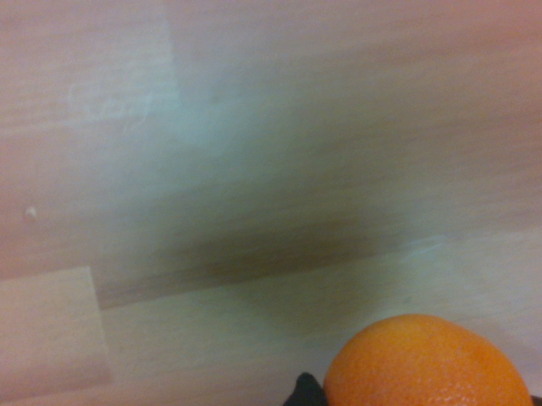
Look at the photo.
Depth to the table at [254, 169], please. (in cm) Don't use digits.
Answer:
Fifteen centimetres
What depth does the camera see the surface at [252, 54] at, in cm? Don't use digits.
Answer:
Fifteen centimetres
Depth to the surface at [7, 208], please. (in cm) Don't use digits.
Answer:
Fifteen centimetres
Say how far the surface at [342, 153] is from the table at [254, 169]. (in cm) Don't use digits.
Answer:
Three centimetres
